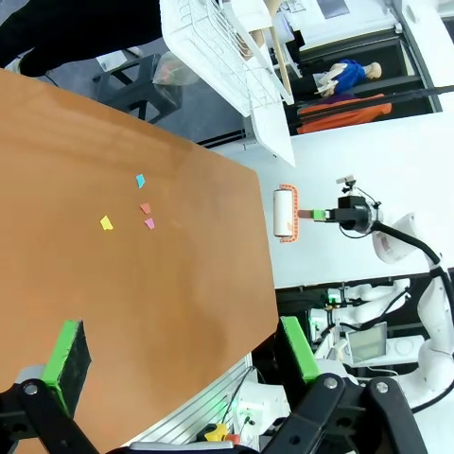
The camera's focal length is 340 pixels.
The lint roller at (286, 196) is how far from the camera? I'd estimate 74.2 centimetres.
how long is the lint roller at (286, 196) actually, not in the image Roughly 12.9 centimetres at its longest.
